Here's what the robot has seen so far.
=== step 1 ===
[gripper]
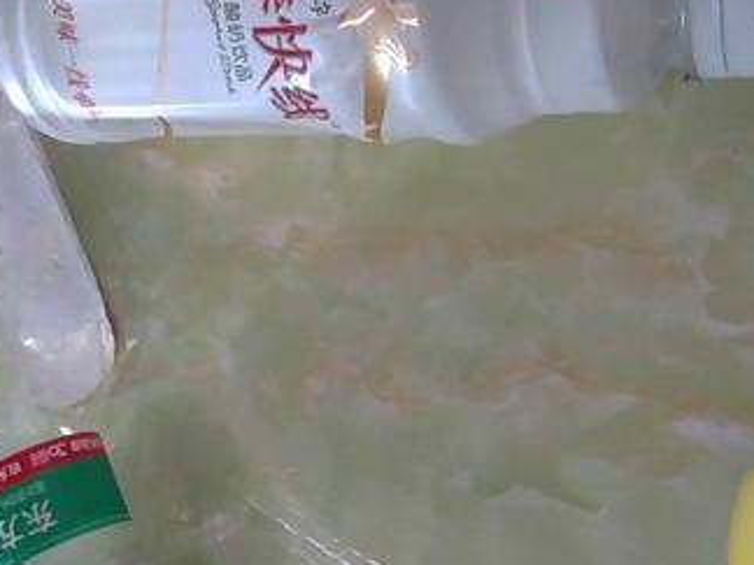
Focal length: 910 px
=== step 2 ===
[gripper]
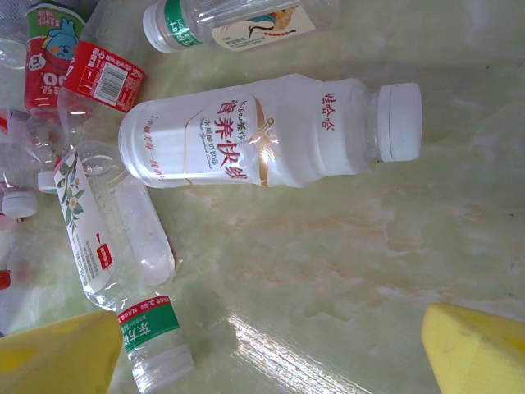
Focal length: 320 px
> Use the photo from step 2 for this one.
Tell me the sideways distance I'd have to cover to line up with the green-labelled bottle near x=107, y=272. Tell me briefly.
Maybe 11.5 centimeters to the left.
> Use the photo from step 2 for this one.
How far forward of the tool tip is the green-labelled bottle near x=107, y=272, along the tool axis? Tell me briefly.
The green-labelled bottle near x=107, y=272: 11.7 centimeters.
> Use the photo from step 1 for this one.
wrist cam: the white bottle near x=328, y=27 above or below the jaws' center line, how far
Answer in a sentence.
I'd say 1.8 centimeters up.
